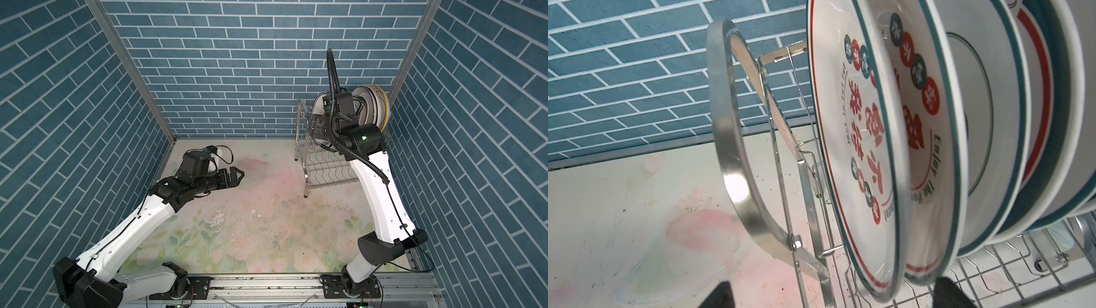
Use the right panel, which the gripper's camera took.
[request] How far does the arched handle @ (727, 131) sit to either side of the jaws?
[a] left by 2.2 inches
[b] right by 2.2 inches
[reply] a
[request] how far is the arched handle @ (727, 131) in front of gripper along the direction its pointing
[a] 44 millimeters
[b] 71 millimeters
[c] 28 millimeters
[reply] b
